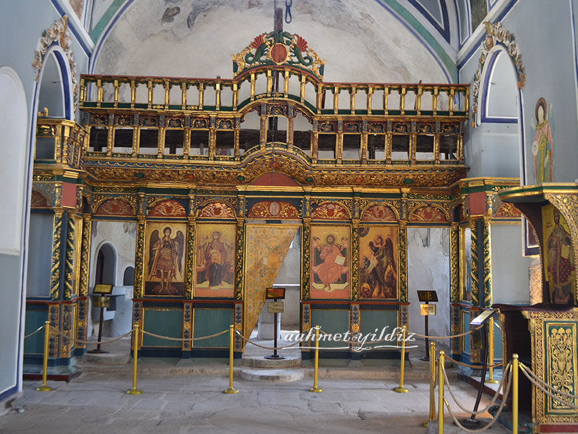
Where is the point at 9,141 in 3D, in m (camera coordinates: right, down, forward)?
(-3.74, -1.01, 7.32)

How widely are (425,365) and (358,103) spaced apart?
7641mm

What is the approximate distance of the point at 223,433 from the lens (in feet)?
21.4

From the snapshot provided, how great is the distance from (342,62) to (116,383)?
32.2 ft

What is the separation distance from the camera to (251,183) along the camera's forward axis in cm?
1109

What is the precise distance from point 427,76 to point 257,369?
24.8ft

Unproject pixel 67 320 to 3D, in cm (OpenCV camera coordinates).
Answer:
(-392, 183, 968)

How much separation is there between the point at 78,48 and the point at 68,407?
6.40 metres

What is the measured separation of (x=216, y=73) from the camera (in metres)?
14.7

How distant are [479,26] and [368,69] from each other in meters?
4.93

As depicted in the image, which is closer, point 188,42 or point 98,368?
point 98,368

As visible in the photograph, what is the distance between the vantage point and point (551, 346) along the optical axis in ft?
19.2

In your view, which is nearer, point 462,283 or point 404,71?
point 462,283

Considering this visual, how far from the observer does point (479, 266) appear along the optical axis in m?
9.89

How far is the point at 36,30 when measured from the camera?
799 centimetres

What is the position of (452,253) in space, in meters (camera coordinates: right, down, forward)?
(3.29, 0.73, 10.87)

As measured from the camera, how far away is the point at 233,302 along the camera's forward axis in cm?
1086

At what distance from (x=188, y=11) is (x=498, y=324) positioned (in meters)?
9.77

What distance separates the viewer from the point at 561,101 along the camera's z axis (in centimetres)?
668

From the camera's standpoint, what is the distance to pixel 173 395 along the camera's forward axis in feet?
27.9

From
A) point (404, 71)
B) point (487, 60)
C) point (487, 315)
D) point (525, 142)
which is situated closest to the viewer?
point (487, 315)

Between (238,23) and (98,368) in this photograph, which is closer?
(98,368)

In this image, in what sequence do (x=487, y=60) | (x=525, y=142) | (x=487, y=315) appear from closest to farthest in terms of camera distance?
(x=487, y=315) < (x=525, y=142) < (x=487, y=60)
